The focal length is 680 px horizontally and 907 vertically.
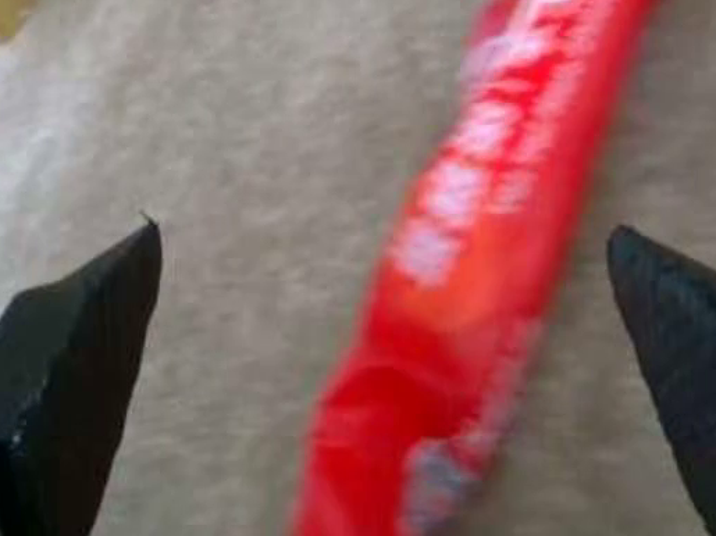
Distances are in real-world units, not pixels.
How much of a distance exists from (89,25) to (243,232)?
31.0cm

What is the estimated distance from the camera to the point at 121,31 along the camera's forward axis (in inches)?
19.24

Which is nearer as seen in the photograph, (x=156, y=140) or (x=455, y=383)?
(x=455, y=383)

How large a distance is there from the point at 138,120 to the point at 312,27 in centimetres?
12.1

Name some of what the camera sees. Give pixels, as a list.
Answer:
- wrapper (508, 186)

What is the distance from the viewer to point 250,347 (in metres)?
0.265

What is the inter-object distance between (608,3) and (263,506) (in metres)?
0.168

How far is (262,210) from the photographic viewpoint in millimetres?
304

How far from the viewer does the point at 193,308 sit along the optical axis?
0.294 metres

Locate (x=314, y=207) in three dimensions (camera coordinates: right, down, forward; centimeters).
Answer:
(-1.9, -1.9, 28.7)

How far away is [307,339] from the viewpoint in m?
0.252

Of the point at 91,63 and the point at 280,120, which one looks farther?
the point at 91,63

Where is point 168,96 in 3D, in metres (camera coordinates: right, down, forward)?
(-0.114, -0.078, 0.403)

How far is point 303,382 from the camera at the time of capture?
243 mm

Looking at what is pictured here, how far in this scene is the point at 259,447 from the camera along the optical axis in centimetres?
23.8

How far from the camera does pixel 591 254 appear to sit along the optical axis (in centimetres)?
20.7

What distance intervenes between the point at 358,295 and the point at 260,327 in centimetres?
4.3

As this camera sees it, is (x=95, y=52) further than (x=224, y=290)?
Yes
